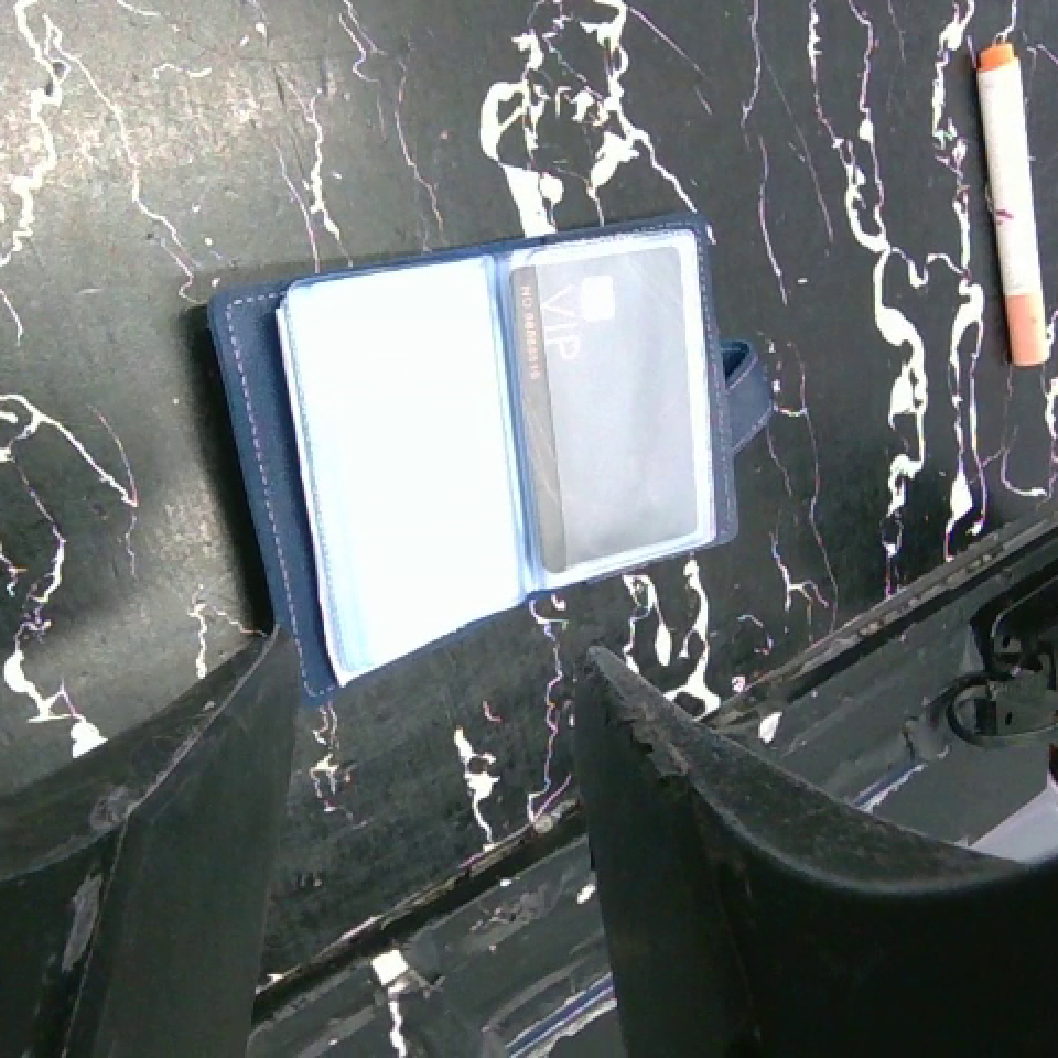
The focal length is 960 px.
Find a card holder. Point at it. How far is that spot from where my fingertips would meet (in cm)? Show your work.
Where the fingertips would meet: at (428, 651), depth: about 14.9 cm
Card holder: at (497, 406), depth: about 25.6 cm
Forward = object depth - fingertip depth = 25.6 - 14.9 = 10.7 cm
Right of the fingertips: about 1.7 cm
Down from the fingertips: about -5.3 cm
Distance = sqrt(forward^2 + right^2 + down^2) = sqrt(10.7^2 + 1.7^2 + (-5.3)^2) = 12.1 cm
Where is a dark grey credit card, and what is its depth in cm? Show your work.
Pixel: (613, 450)
Opposite edges: (601, 255), (625, 552)
Span in pixels = sqrt((625 - 601)^2 + (552 - 255)^2) = 298 px
True span: about 8.5 cm
Depth = focal length * true span / span in pixels = 960 * 8.5 / 298 = 27.4 cm
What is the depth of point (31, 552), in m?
0.216
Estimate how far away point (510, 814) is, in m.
0.301
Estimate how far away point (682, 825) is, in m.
0.081
